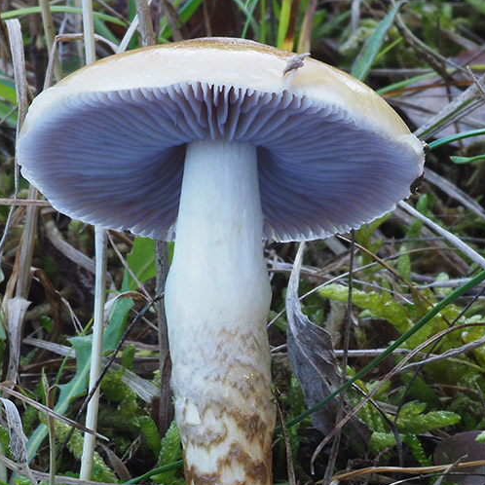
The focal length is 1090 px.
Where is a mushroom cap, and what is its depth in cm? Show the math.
Position in the image: (212, 99)
Endpoints: (22, 129), (420, 146)
Apparent size = sqrt((420 - 22)**2 + (146 - 129)**2) = 398 px
Real size ~ 7.1 cm
Depth = focal length * real size / apparent size = 1090 * 7.1 / 398 = 19.4 cm
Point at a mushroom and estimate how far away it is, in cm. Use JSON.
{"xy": [222, 208], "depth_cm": 19.6}
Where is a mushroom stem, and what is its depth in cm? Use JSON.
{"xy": [229, 427], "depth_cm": 19.0}
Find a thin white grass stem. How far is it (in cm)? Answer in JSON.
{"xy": [93, 384], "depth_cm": 20.6}
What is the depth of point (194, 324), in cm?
19.3
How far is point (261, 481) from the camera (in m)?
0.190
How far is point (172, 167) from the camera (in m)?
0.221
